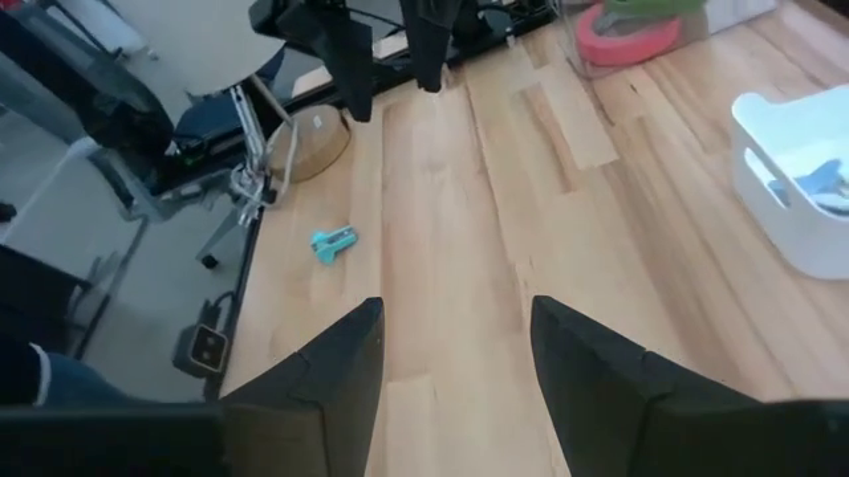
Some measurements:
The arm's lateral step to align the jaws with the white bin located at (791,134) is 29.8 cm to the right.
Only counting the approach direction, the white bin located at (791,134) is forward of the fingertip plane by 27.0 cm.
